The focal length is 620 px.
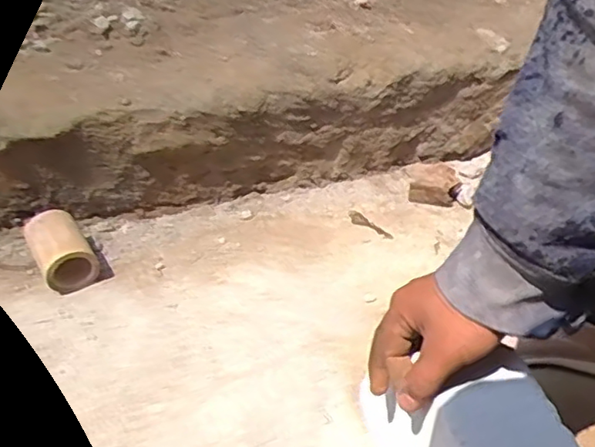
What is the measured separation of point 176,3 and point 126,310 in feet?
1.749

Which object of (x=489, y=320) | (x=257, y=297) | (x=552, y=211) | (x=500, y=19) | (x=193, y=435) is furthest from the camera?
(x=500, y=19)

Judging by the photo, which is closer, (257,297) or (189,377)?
(189,377)

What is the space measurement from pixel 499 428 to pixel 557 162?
0.169 meters

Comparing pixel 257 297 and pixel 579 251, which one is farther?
pixel 257 297

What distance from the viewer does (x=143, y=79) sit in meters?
0.775

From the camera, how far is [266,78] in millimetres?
786

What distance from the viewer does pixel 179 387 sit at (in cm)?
63.5

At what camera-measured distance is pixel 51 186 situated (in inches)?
30.23

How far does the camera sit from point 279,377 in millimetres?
645

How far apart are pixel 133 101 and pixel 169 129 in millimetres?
54

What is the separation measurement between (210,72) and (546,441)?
0.600 meters

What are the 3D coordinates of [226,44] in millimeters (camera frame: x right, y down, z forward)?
(-100, -251, 864)

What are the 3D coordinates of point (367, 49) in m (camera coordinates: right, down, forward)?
(0.097, -0.241, 0.857)

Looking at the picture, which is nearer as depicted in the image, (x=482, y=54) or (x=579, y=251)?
(x=579, y=251)

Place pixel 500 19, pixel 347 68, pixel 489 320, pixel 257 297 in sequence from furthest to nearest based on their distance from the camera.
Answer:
pixel 500 19 → pixel 347 68 → pixel 257 297 → pixel 489 320

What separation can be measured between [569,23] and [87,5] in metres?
0.837

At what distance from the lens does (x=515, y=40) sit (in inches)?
35.86

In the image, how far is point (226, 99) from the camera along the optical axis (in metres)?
0.771

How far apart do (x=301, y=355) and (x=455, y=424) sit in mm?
301

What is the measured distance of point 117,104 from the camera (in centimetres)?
74.4

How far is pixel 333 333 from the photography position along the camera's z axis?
2.283ft

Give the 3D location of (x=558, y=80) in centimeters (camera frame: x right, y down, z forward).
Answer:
(13.4, -7.4, 31.8)
